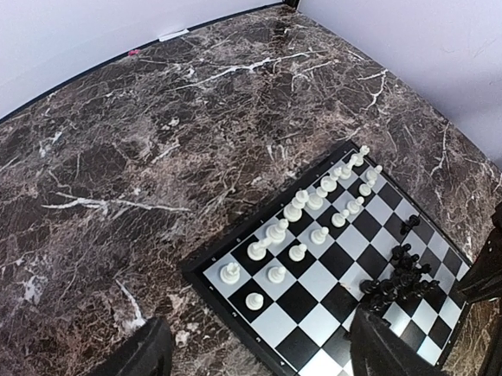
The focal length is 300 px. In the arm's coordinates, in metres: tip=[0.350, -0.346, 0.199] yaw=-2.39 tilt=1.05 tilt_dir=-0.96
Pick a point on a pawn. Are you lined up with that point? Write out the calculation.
Pawn: at (340, 218)
Going straight down, the gripper lands at: (216, 346)
Gap right in the image ≈ 0.126 m
Gap up in the image ≈ 0.131 m
Image right, in the arm's axes = (cos(yaw), sin(yaw)) = (cos(-2.39), sin(-2.39)) = (-0.731, -0.683)
Image up, in the arm's axes = (-sin(yaw), cos(yaw)) = (0.683, -0.731)
Move = gap right × image right + gap up × image up = 0.126 × (-0.731, -0.683) + 0.131 × (0.683, -0.731) = (-0.003, -0.182) m
Goal = tip + move = (0.350, -0.346) + (-0.003, -0.182) = (0.347, -0.528) m
Length of the move = √((-0.003)² + (-0.182)²) = 0.182 m
Lined up (within 0.02 m)? 0.182 ≥ 0.02, so no
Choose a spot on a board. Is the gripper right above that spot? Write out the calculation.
Board: at (298, 333)
Going straight down, the gripper lands at: (216, 346)
Gap right in the image ≈ 0.073 m
Gap up in the image ≈ 0.012 m
Image right, in the arm's axes = (cos(yaw), sin(yaw)) = (cos(-2.39), sin(-2.39)) = (-0.731, -0.683)
Image up, in the arm's axes = (-sin(yaw), cos(yaw)) = (0.683, -0.731)
Move = gap right × image right + gap up × image up = 0.073 × (-0.731, -0.683) + 0.012 × (0.683, -0.731) = (-0.045, -0.059) m
Goal = tip + move = (0.350, -0.346) + (-0.045, -0.059) = (0.305, -0.405) m
Length of the move = √((-0.045)² + (-0.059)²) = 0.074 m
Lined up (within 0.02 m)? 0.074 ≥ 0.02, so no
